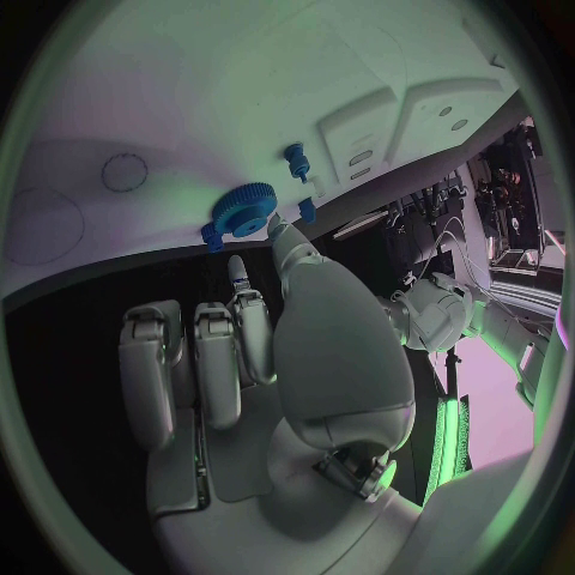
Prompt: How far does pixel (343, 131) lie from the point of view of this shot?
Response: 81 mm.

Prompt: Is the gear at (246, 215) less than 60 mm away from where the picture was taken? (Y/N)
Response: N.

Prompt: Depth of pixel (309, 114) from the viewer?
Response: 71 mm.

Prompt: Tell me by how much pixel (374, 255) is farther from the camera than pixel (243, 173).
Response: 1954 mm.

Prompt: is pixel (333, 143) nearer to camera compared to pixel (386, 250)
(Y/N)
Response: Y.

